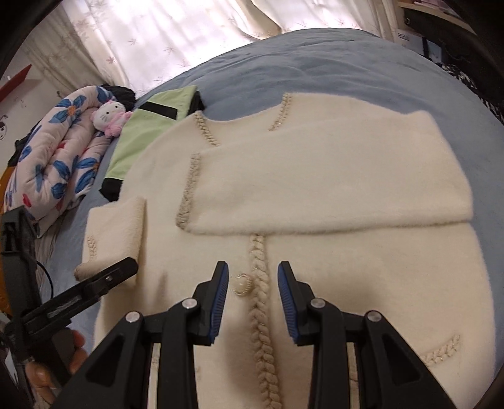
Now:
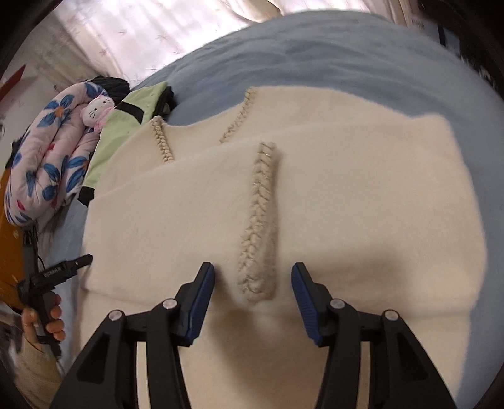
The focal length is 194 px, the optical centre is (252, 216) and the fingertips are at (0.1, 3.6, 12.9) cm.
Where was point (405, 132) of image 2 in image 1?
[403, 123]
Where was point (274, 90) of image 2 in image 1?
[306, 95]
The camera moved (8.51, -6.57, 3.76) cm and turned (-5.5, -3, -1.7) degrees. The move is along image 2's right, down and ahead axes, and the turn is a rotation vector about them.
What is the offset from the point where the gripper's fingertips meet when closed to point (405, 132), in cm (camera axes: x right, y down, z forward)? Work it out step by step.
In image 1: (403, 123)
Lens distortion: too large to triangulate
Estimated depth ≈ 12.9 cm
Right of the camera ≈ 14.8 cm
Down from the camera ≈ -8.1 cm
From the fingertips = (right, down, depth) − fingertips = (14.8, -8.1, 12.9) − (0.1, 3.6, 12.9) = (14.7, -11.7, 0.0) cm
Between the fingers? no
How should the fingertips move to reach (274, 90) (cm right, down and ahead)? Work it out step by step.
In image 1: (306, 95)
Lens distortion: too large to triangulate
Estimated depth ≈ 22.1 cm
Right of the camera ≈ 3.0 cm
Down from the camera ≈ -17.2 cm
From the fingertips = (right, down, depth) − fingertips = (3.0, -17.2, 22.1) − (0.1, 3.6, 12.9) = (2.9, -20.8, 9.2) cm
Between the fingers? no
